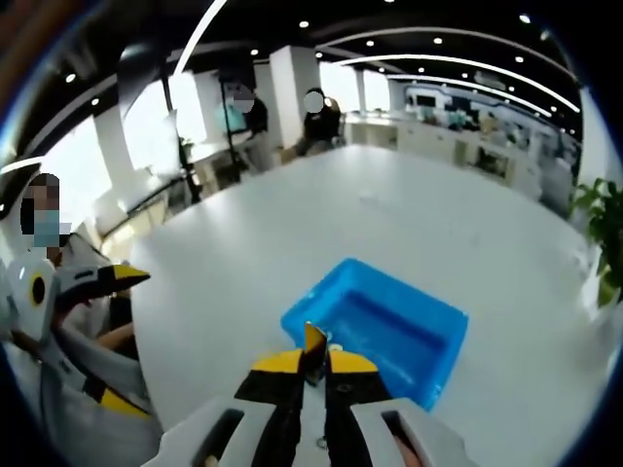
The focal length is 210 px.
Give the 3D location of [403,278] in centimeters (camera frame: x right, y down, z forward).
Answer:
(13.8, 4.7, 29.6)

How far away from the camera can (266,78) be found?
9.009ft

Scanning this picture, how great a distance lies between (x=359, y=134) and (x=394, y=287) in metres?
3.050

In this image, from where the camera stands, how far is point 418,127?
1.846m

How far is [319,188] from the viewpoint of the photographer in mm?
587

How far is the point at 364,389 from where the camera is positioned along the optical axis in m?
0.063

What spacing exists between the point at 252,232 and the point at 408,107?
491.0 centimetres

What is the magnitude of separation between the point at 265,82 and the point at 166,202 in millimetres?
2843

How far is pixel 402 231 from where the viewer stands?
1.273ft

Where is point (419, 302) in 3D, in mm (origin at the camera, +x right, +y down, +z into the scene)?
(122, 62, 211)

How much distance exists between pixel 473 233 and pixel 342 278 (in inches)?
13.25

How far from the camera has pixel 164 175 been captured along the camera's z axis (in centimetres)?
65.7

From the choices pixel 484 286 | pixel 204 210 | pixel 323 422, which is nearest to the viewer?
pixel 323 422

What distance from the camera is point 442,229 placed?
0.379 metres

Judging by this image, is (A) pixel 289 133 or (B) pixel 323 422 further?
(A) pixel 289 133

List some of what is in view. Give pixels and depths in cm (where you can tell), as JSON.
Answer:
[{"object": "container", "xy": [381, 325], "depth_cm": 23.7}, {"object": "tweezers", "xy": [312, 340]}]

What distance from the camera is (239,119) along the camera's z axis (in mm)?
1362

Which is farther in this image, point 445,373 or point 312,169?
point 312,169
